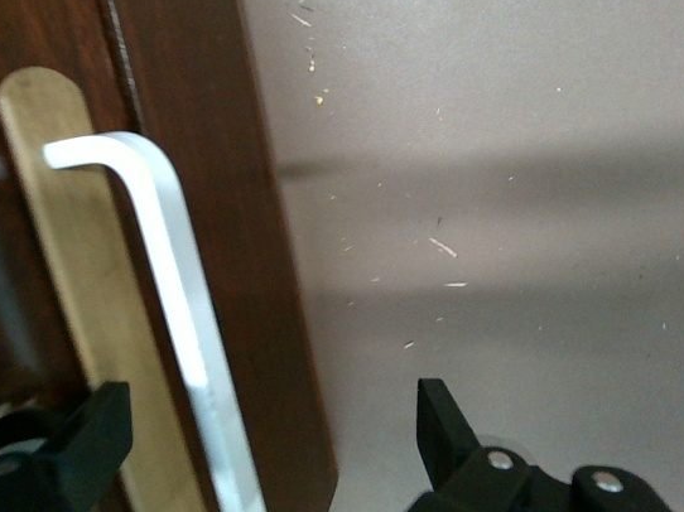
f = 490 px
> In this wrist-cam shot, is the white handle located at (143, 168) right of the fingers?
No
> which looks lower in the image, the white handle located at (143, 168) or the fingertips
The fingertips
